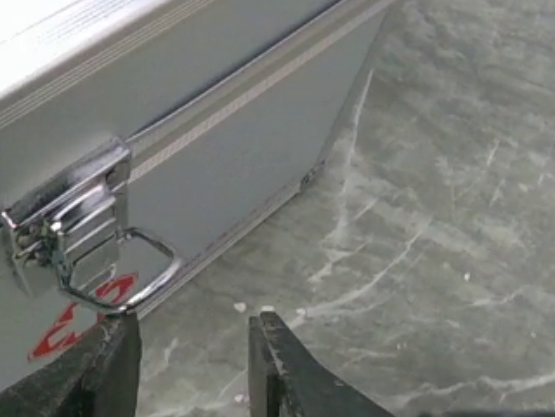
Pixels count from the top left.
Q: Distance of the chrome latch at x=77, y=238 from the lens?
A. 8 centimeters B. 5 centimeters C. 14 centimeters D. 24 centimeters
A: C. 14 centimeters
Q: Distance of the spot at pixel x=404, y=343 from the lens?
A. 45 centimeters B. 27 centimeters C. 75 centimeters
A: B. 27 centimeters
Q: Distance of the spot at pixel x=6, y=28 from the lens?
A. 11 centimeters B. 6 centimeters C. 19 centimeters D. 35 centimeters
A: A. 11 centimeters
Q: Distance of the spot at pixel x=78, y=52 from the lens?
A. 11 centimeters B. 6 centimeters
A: A. 11 centimeters
